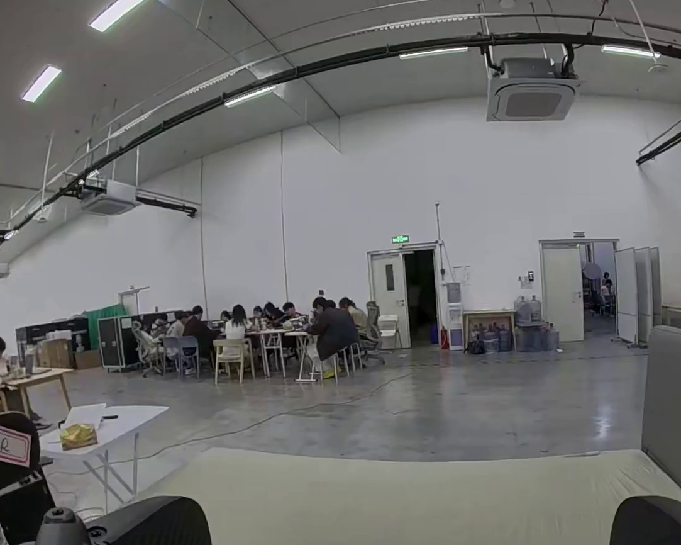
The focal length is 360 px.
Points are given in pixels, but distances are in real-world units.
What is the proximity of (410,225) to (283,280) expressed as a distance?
3.109 metres

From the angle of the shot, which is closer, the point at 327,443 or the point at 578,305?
the point at 327,443

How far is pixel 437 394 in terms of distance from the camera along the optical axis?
383.0 centimetres

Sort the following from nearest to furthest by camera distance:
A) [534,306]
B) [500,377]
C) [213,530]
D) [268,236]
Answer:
[213,530]
[500,377]
[534,306]
[268,236]

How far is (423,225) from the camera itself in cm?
727.2

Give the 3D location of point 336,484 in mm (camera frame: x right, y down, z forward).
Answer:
(-41, 762, 1148)

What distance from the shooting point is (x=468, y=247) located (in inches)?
273.07

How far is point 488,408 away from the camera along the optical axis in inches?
124.46

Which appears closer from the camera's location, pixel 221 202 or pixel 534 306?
pixel 534 306

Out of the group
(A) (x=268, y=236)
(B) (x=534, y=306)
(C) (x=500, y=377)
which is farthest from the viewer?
(A) (x=268, y=236)

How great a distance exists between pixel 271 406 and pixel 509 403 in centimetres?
268.8

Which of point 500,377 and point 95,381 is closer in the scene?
point 500,377

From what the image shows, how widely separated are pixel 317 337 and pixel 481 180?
184.95 inches

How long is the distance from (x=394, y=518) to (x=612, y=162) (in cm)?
817.1

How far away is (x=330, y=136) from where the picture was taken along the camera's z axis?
298.95 inches

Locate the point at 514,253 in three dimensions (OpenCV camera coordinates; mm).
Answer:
(3443, -473, 6623)

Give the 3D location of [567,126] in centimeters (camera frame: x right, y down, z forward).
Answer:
(466.0, -340.2, 633.9)

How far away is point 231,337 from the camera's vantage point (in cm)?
555.4

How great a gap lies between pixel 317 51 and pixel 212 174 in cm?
476.7

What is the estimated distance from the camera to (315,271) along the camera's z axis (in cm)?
796.9

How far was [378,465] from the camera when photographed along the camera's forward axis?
4.178 ft

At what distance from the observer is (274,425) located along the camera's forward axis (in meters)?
3.304

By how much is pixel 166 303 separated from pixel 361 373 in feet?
21.614
